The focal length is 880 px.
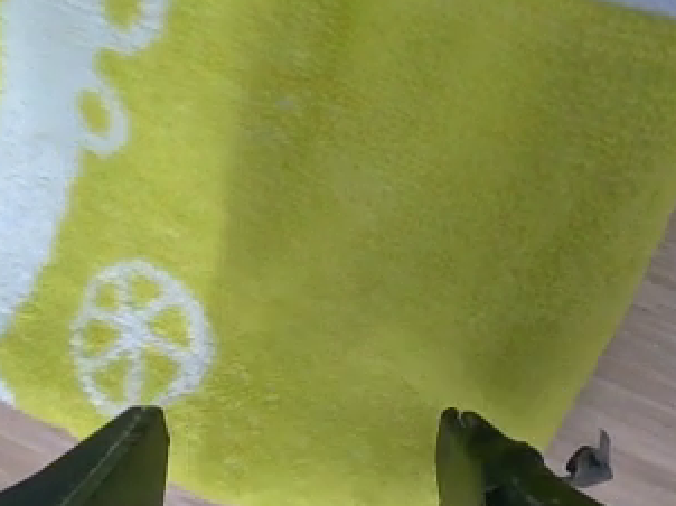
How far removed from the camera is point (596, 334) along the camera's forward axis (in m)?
0.154

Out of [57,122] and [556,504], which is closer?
[556,504]

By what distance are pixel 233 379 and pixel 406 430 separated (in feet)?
0.113

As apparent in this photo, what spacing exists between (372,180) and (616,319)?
4.9 centimetres

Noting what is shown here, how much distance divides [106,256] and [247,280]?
0.093ft

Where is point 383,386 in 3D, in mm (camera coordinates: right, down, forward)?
(9, 25, 163)

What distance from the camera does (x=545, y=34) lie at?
0.440 feet

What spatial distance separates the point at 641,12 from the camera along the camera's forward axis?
13.0cm

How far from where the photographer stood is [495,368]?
157 millimetres

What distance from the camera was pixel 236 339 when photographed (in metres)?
0.166

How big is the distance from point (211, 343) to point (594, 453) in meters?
0.076

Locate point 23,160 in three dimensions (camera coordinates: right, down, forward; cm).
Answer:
(-5.9, -1.7, 16.4)

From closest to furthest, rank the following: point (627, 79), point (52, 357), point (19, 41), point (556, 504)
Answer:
point (556, 504) < point (627, 79) < point (19, 41) < point (52, 357)

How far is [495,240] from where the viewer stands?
14.7cm

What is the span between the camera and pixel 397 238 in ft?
0.495

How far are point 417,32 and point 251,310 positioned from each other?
58 mm

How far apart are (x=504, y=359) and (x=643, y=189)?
0.038m

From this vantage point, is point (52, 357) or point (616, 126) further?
point (52, 357)

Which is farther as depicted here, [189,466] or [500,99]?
[189,466]

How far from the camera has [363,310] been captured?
0.519 ft

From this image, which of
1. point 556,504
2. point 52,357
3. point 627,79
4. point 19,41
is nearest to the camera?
point 556,504

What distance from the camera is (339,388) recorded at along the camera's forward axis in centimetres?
16.5

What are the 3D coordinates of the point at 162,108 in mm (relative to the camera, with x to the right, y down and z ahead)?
(-30, -25, 152)
